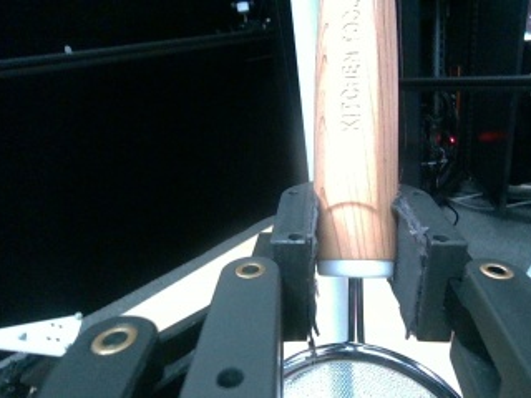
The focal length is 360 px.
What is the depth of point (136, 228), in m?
1.07
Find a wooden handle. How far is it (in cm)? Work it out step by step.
Position in the image: (357, 40)
Opposite edges: (316, 130), (397, 130)
Size in the image = 397 − 316 = 81 px
Physical size ≈ 2.3 cm
Distance from the camera = focal length × physical size / size in the image = 360 × 2.3 / 81 = 10.2 cm
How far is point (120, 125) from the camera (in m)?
0.98
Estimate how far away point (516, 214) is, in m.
1.74
